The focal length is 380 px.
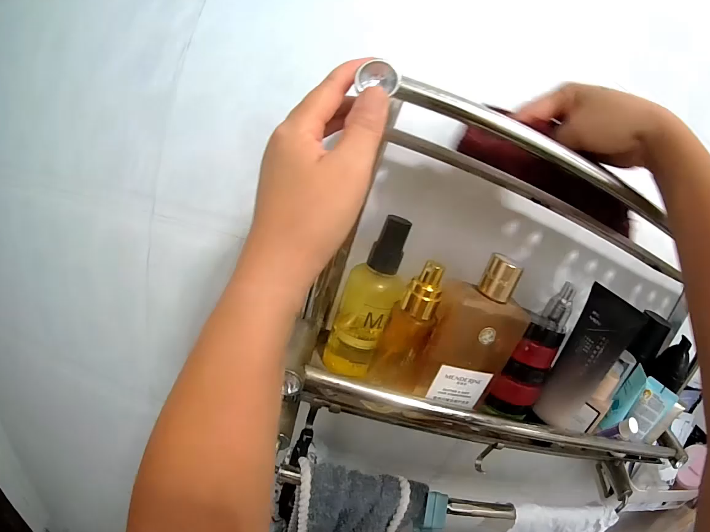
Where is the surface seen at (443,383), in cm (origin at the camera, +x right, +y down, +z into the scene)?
(7.0, 9.3, 28.6)

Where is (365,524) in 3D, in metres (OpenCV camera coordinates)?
(0.005, 0.256, 0.313)

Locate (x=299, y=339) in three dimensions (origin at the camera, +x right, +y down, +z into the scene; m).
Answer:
(-0.045, 0.059, 0.301)

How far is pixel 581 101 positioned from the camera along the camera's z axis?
209 mm

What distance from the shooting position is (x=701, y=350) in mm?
143

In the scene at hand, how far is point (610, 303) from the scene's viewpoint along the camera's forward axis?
0.893ft

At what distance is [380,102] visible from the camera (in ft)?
0.611

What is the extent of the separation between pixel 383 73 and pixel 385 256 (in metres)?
0.157

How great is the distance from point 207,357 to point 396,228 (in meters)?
0.187

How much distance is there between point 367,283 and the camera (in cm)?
31.5

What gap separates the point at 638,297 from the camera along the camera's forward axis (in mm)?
370

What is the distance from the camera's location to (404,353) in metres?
0.287

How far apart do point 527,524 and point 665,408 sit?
0.694 feet

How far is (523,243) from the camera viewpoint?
367 millimetres

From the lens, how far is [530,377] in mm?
295
